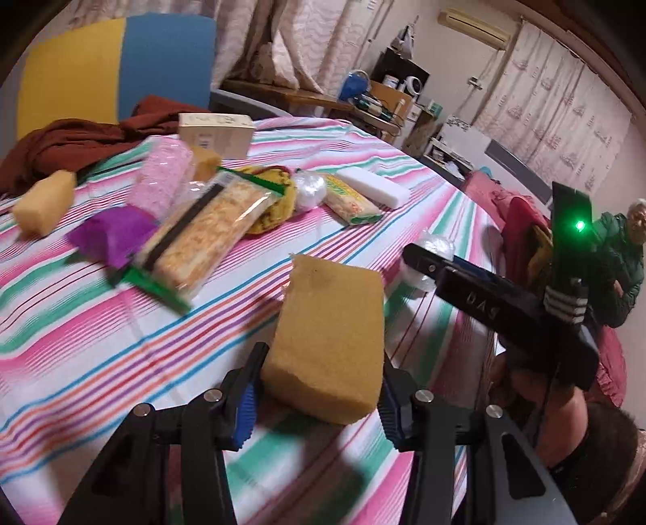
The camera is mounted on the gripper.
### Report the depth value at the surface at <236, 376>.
~8.8 cm

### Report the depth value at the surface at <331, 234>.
~23.0 cm

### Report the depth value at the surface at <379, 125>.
~147.6 cm

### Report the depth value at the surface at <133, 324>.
~11.2 cm

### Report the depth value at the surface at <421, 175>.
~52.4 cm

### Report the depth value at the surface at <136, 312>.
~11.7 cm

